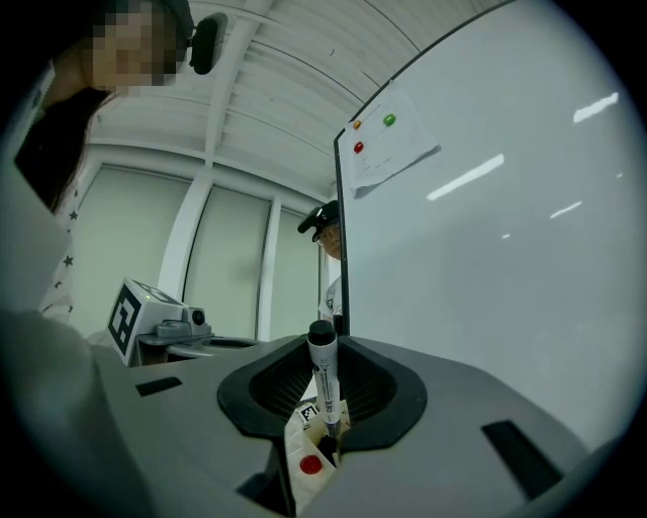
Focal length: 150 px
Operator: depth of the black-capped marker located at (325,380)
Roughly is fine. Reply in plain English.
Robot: Around 9 cm.
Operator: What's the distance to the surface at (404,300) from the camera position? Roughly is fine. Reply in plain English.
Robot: Estimated at 19 cm.
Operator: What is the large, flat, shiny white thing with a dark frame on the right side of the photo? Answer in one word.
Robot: Whiteboard
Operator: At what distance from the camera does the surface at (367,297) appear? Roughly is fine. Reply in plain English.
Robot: The depth is 25 cm.
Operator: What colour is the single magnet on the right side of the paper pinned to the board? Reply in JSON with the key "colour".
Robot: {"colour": "green"}
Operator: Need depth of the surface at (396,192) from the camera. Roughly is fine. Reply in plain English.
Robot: Roughly 23 cm.
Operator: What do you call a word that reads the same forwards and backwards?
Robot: A palindrome
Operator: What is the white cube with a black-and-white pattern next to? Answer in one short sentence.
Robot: The cube is next to a grey device with a round dark lens.
